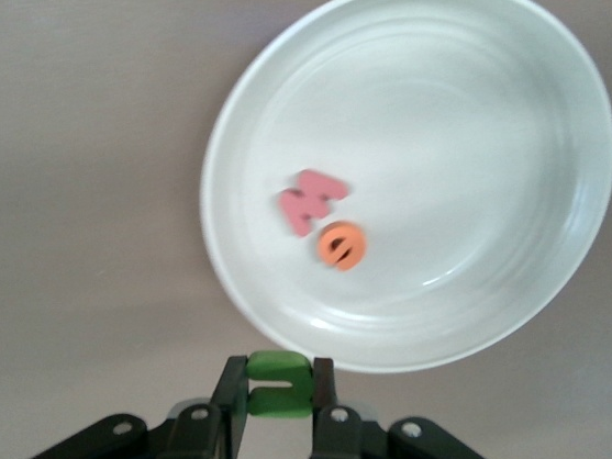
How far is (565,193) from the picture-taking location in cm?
21.6

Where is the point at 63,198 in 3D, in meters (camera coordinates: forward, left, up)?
(0.219, 0.125, 0.016)

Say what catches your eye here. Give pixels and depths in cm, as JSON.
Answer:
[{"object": "beige plate", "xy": [483, 129], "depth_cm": 21.0}]

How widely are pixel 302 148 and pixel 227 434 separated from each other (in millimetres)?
133

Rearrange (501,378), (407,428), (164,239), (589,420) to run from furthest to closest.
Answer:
(589,420) → (501,378) → (164,239) → (407,428)

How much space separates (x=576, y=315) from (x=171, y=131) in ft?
0.873

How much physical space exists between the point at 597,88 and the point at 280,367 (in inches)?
7.10

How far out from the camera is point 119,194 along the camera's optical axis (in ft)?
0.723

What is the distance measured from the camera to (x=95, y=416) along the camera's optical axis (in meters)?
0.282

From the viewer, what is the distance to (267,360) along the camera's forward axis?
0.151m

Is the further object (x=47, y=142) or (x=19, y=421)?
(x=19, y=421)

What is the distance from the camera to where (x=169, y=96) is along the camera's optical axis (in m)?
0.202

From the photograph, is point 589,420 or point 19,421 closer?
point 19,421

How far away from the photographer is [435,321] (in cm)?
25.1

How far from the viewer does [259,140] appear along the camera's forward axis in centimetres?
20.2

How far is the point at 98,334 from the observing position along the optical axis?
255 millimetres

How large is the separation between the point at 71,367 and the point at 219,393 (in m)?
0.181

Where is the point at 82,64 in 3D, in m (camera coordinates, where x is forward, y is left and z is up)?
(0.194, 0.102, 0.076)
